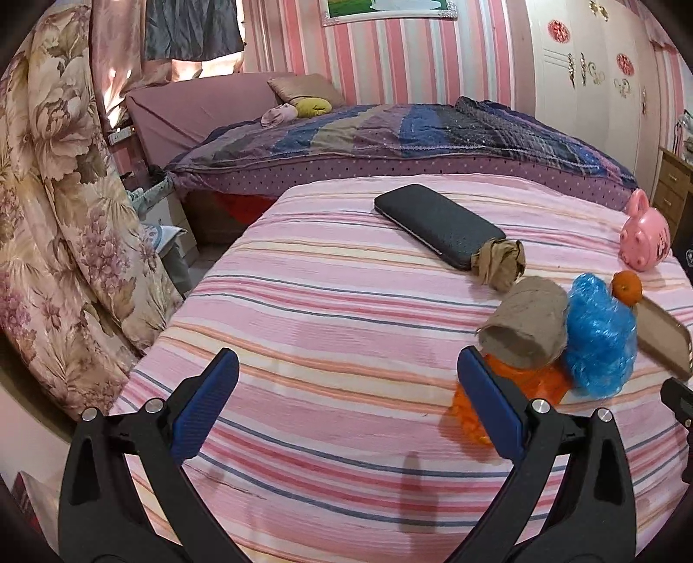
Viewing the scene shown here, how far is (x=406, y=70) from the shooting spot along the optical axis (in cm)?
199.1

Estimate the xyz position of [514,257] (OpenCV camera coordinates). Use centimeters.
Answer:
(13.9, -1.5, 19.0)

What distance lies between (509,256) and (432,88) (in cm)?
266.8

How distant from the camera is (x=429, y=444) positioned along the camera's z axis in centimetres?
12.2

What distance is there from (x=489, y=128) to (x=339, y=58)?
7.297 ft

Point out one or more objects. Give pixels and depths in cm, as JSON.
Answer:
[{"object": "black case", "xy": [438, 223], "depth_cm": 26.9}, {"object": "brown paper roll", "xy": [526, 329], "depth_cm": 12.0}, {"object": "crumpled paper wad", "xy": [498, 262], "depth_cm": 19.4}, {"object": "striped bed", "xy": [329, 312], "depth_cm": 20.9}]

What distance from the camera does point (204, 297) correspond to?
23.8cm

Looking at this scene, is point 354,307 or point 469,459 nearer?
point 469,459

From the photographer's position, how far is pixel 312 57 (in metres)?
2.110

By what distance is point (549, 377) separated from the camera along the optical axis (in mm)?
133

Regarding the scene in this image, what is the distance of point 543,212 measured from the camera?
281 mm

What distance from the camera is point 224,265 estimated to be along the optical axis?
10.87 inches

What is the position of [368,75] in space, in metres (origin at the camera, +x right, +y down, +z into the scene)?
(0.218, -1.998, 2.123)

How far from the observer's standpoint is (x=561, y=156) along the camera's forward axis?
0.596 meters

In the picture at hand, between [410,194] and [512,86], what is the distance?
2.693 metres

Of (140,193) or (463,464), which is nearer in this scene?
(463,464)

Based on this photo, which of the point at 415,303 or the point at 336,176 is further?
the point at 336,176

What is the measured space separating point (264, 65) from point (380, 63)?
1121 mm
